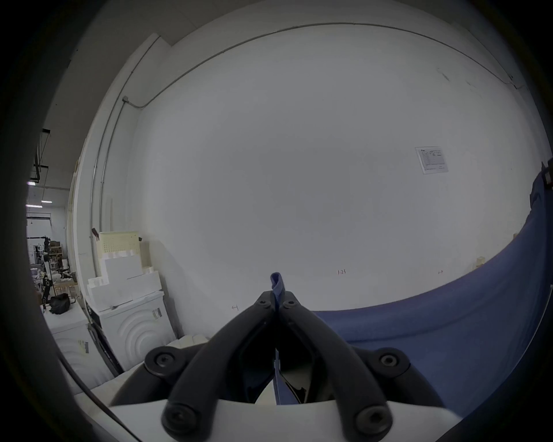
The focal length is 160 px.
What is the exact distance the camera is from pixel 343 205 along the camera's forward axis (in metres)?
0.75

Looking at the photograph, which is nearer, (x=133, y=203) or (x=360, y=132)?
(x=360, y=132)

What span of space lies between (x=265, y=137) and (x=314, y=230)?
59.5cm

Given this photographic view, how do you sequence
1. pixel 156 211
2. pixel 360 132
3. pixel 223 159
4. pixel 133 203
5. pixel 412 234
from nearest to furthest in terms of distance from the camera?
1. pixel 412 234
2. pixel 360 132
3. pixel 223 159
4. pixel 156 211
5. pixel 133 203

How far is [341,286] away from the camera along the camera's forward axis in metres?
0.74

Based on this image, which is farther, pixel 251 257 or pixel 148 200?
pixel 148 200

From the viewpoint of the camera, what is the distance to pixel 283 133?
83.5 centimetres

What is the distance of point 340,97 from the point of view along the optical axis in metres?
0.73

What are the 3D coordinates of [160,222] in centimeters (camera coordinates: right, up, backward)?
(-95.9, -0.3, -112.4)

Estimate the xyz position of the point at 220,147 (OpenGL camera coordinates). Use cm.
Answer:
(-37.1, 48.8, -95.8)

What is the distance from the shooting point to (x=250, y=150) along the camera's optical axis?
89.2 cm

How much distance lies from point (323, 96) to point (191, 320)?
182.2 cm

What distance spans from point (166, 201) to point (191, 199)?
0.30 metres

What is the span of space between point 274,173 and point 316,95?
1.856 feet

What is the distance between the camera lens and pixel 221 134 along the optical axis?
0.96m

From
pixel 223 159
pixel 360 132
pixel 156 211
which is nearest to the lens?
pixel 360 132

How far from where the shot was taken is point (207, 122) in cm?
100.4

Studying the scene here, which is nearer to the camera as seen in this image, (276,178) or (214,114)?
(276,178)

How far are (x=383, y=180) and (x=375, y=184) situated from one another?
54mm

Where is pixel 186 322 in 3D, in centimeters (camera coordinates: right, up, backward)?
(-73.9, -82.6, -104.1)

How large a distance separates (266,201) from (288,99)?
66.6 centimetres

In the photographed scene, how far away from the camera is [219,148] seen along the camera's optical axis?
3.149 ft

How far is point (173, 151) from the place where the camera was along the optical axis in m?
1.10
